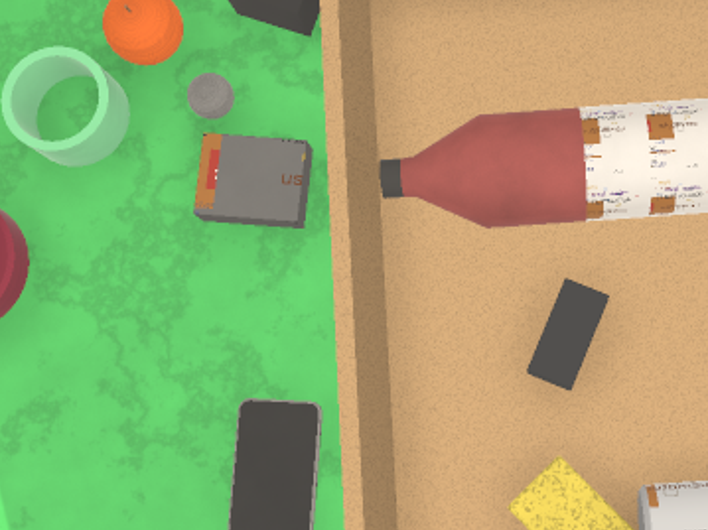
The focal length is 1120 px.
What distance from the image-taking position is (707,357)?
2.992ft

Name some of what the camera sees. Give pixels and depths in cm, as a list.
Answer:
- box [568,333]: 90.5 cm
- sponge [572,523]: 88.2 cm
- phone [273,489]: 95.1 cm
- ball [210,95]: 99.5 cm

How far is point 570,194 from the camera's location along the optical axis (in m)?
0.825

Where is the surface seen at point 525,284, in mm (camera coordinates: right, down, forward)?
(147, 16, 951)

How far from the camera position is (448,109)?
993 millimetres

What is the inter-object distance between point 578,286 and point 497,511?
0.200 metres

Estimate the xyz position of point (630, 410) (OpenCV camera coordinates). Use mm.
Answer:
(231, 122, 915)

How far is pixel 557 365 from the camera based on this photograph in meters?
0.902

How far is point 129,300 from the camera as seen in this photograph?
3.323 feet

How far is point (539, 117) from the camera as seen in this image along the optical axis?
2.754ft

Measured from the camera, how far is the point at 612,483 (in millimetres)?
906

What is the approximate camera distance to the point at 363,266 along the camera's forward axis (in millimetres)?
866
